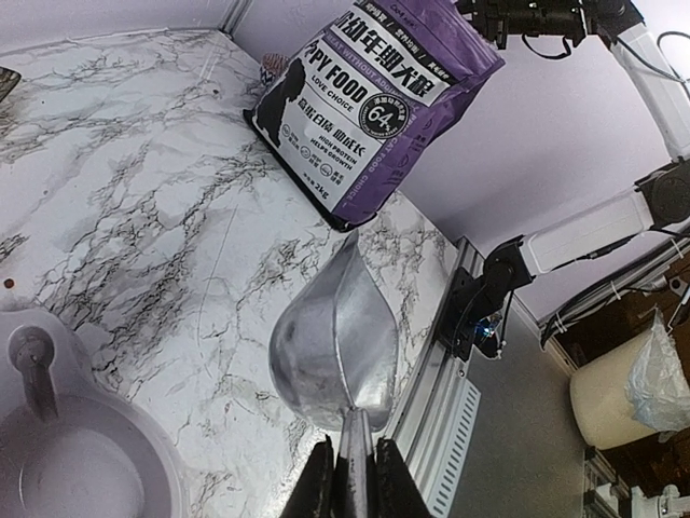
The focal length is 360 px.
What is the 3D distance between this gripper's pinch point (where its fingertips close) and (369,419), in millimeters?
12

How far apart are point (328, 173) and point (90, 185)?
28.9 centimetres

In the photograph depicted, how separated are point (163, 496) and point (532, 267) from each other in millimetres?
501

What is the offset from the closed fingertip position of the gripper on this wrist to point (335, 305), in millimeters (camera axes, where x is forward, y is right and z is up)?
(20, -6, 41)

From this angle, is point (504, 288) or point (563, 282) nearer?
point (504, 288)

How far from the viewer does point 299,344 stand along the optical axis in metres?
0.111

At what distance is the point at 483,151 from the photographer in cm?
64.9

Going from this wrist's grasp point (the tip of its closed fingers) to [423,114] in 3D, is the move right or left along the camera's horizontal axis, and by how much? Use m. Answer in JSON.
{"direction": "right", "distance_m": 0.084}

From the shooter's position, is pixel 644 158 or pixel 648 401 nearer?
pixel 648 401

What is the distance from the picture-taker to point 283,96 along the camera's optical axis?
17.92 inches

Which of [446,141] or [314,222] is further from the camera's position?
[446,141]

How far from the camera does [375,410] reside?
0.113m

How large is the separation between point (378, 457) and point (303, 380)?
1.58 inches

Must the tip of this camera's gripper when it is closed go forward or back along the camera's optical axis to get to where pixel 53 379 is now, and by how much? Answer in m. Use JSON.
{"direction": "forward", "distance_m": 0.076}

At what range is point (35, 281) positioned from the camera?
0.741 ft

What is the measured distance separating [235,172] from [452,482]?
47.3cm

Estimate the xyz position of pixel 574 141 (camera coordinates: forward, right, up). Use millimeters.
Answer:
(562, 411, 230)

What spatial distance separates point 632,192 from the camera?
0.360 metres

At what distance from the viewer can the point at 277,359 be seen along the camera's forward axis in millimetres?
117

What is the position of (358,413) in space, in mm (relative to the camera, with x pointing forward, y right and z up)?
(99, 2, -42)

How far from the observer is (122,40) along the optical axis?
0.446 metres

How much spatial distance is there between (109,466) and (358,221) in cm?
41.3

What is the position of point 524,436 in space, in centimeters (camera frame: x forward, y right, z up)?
(50.3, 28.1, -27.7)

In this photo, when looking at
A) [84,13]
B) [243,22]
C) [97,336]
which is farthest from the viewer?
[243,22]

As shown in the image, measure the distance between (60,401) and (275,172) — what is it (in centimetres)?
39.5

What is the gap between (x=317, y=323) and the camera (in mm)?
111

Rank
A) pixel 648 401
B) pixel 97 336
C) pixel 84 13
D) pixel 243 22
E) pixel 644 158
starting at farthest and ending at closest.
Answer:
pixel 243 22 > pixel 644 158 > pixel 648 401 > pixel 84 13 > pixel 97 336
